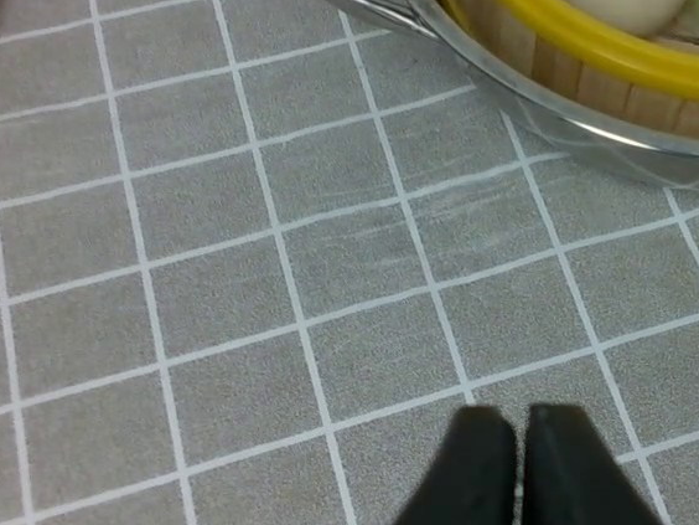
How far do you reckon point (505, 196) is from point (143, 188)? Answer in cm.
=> 13.2 centimeters
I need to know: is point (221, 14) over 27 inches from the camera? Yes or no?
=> No
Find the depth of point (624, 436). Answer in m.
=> 0.362 meters
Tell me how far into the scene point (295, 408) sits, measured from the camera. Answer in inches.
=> 14.8 inches
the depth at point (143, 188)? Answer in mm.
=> 422 millimeters
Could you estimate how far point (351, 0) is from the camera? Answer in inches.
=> 14.2 inches
